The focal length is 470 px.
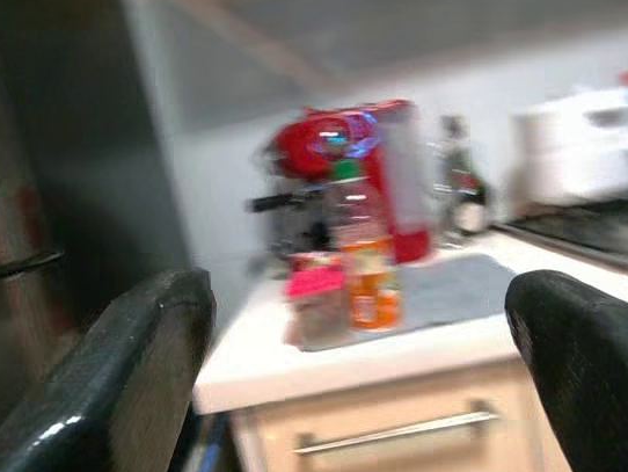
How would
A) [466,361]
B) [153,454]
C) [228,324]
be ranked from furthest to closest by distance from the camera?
1. [228,324]
2. [466,361]
3. [153,454]

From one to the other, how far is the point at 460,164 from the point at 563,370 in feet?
2.809

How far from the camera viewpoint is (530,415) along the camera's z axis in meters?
0.461

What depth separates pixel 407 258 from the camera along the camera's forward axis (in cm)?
79.4

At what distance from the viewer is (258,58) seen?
0.962 metres

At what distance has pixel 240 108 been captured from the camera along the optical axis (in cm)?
97.9

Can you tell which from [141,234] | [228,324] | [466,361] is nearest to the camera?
[466,361]

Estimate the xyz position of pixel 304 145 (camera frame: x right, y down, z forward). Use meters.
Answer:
(-0.016, -0.151, 0.799)

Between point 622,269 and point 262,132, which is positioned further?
point 262,132

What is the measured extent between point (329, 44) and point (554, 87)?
463 mm

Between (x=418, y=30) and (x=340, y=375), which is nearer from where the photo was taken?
(x=340, y=375)

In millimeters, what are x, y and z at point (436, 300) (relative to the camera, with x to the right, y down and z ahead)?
(144, 77, 557)

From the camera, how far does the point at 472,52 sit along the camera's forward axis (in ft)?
3.100

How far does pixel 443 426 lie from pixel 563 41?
2.735 feet

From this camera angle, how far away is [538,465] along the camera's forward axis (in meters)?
0.470

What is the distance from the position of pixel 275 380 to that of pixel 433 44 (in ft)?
2.514

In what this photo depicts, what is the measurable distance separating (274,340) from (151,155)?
1.704 ft

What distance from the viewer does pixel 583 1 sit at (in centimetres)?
92.0

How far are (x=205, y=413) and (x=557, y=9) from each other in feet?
3.183

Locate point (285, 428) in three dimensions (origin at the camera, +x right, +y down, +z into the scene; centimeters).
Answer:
(-2.8, 19.1, 47.1)

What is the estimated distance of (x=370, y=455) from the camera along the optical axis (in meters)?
0.472

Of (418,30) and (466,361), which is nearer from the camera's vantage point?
(466,361)

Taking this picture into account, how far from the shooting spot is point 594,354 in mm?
71
